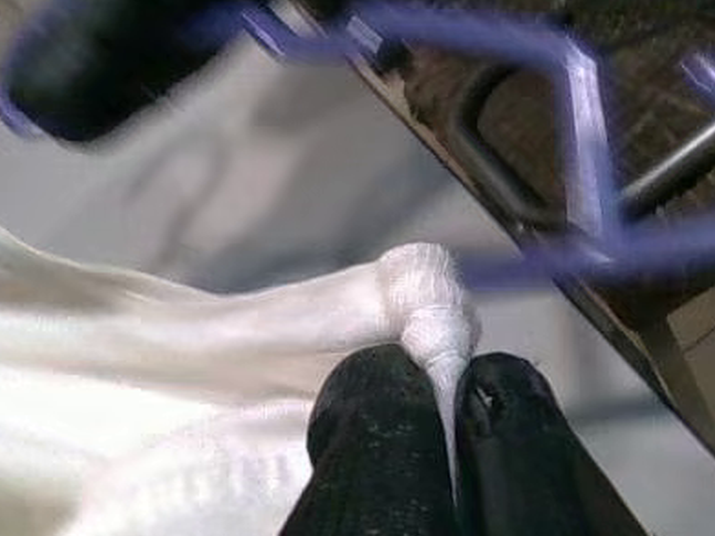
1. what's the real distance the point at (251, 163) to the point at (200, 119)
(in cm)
5.5
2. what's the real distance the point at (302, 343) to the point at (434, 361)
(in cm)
2.7
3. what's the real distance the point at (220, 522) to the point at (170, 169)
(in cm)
24.0
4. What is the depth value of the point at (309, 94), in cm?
29.7
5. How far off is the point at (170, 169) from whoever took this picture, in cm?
32.8
